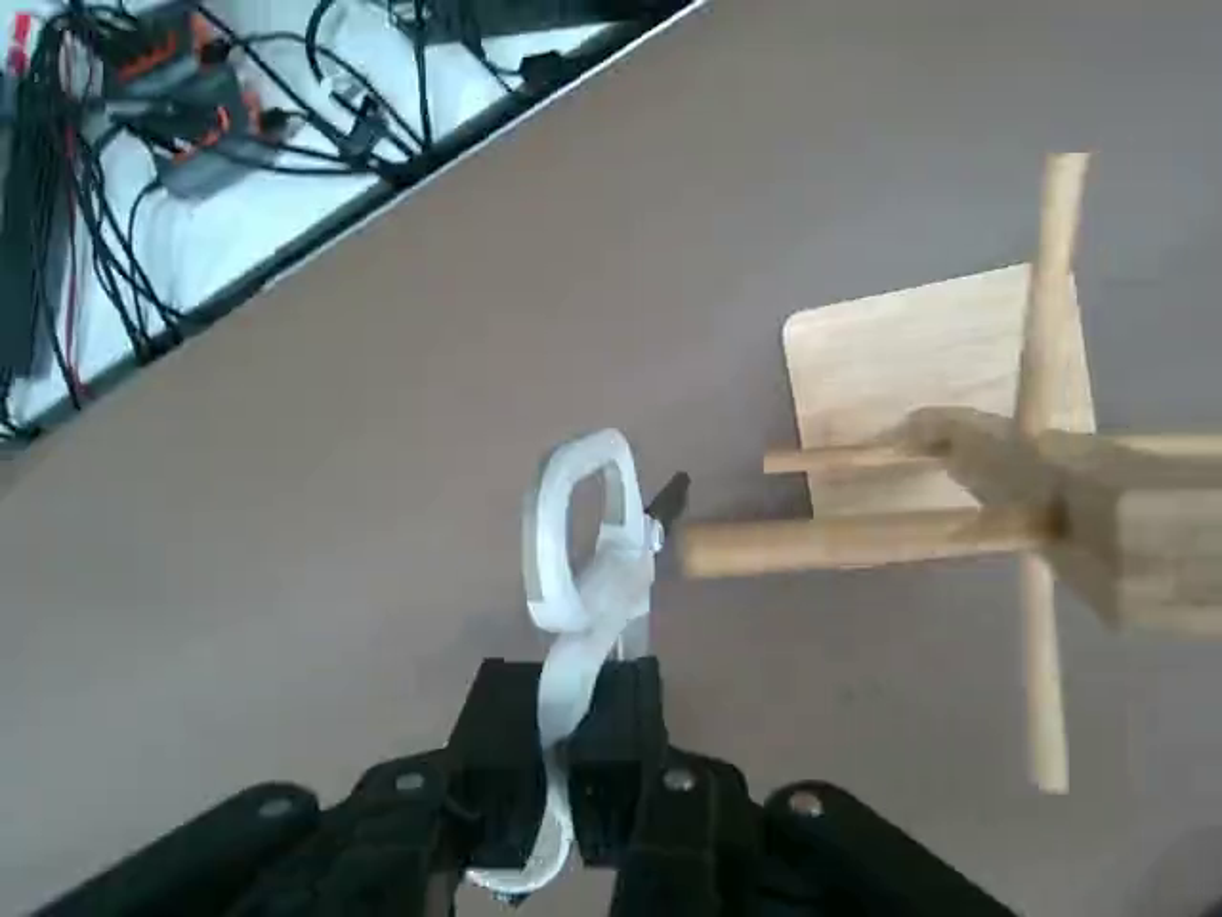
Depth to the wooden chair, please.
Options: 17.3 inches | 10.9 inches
17.3 inches
